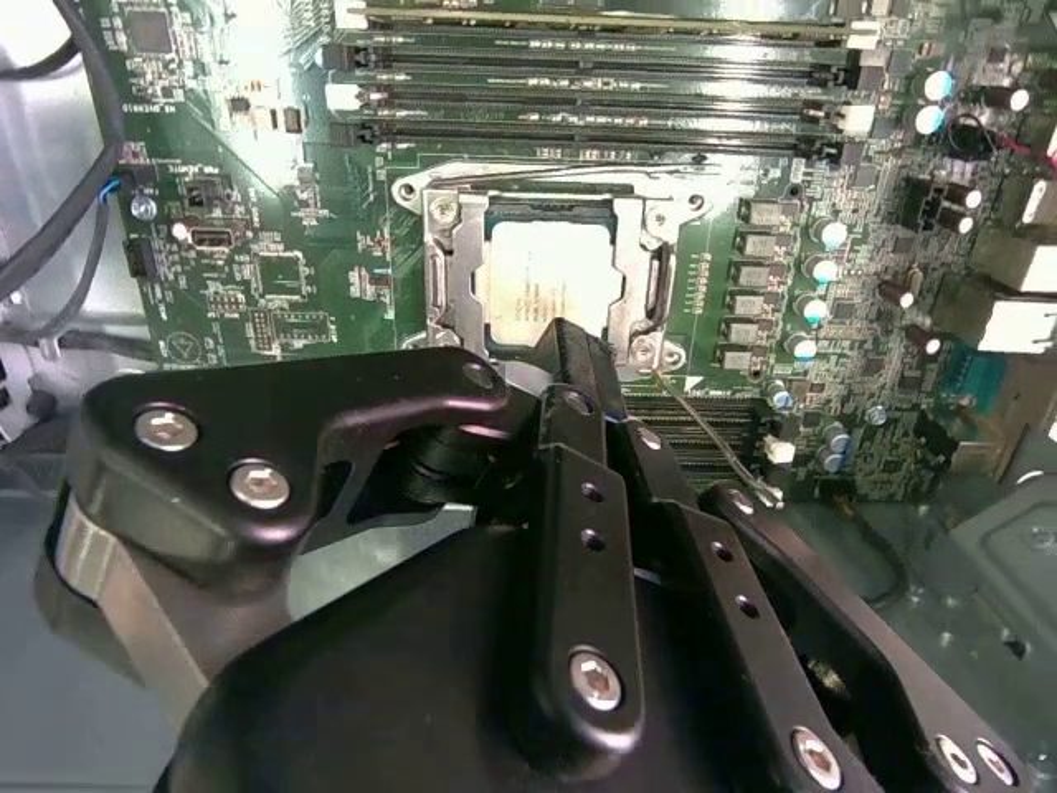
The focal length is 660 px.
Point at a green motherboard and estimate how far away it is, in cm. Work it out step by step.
Position in the image: (729, 185)
Edges: (126, 249), (1041, 249)
Size in the image = 1041 - 126 = 915 px
Actual size ~ 29.4 cm
Depth = focal length * actual size / size in the image = 660 * 29.4 / 915 = 21.2 cm
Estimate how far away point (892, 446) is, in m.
0.262
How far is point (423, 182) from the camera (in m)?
0.212
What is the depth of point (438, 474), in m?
0.109
